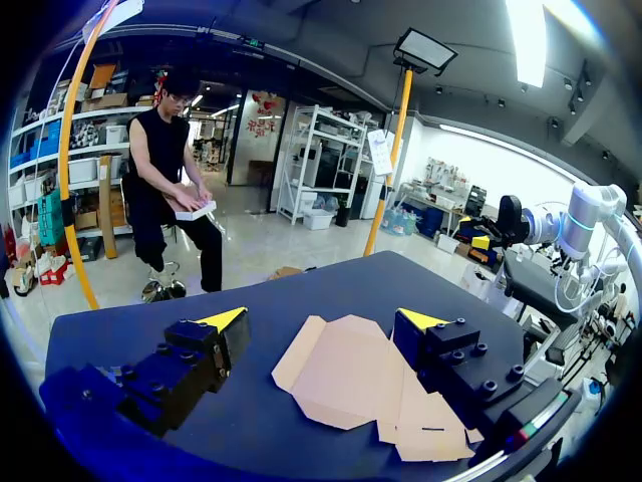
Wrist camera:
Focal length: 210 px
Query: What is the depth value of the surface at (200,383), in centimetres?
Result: 5.3 cm
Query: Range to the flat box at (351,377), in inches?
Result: 11.6 in
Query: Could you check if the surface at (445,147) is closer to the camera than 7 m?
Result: Yes
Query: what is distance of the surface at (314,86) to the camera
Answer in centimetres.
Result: 320.1 cm
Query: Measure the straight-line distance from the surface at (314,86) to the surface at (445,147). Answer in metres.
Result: 3.139 m
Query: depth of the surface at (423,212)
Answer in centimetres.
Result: 422.6 cm
